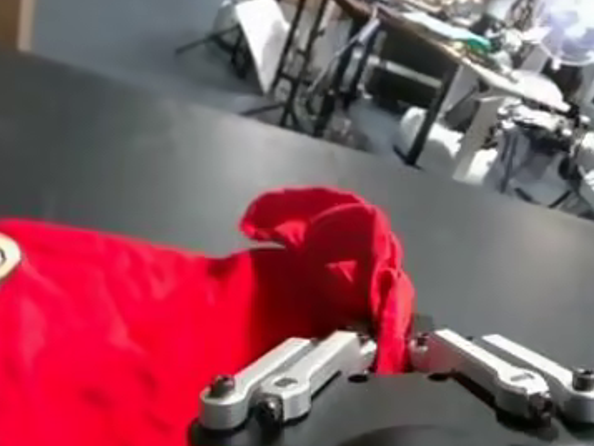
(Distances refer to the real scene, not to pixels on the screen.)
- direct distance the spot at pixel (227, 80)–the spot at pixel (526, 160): 7.1 feet
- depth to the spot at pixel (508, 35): 8.1 feet
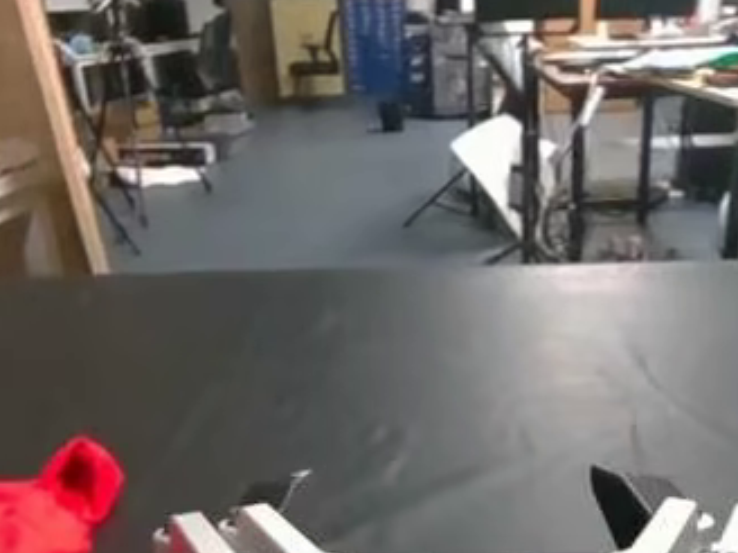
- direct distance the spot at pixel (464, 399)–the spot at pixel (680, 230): 10.0 feet
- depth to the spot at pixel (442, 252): 10.5 feet
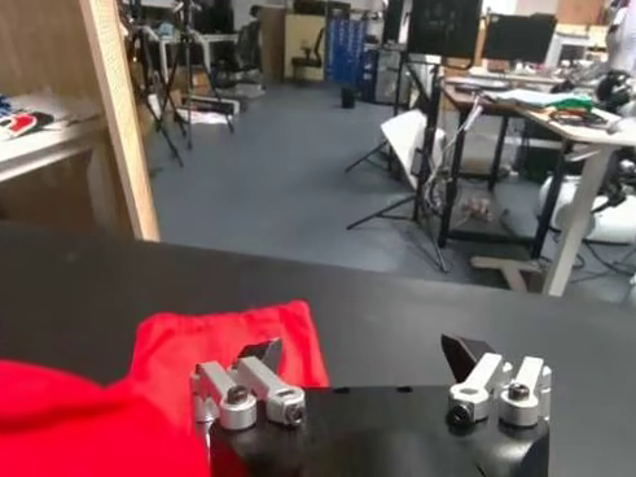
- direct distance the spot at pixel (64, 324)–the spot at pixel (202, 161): 10.6 feet
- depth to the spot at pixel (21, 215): 4.1 feet
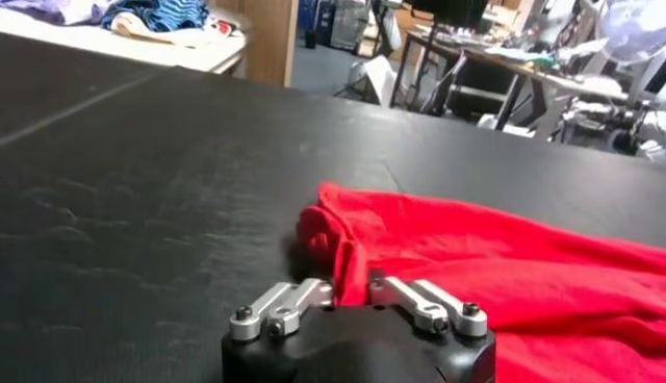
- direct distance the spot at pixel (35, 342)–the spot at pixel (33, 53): 1.7 feet
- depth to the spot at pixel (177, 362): 0.5 feet
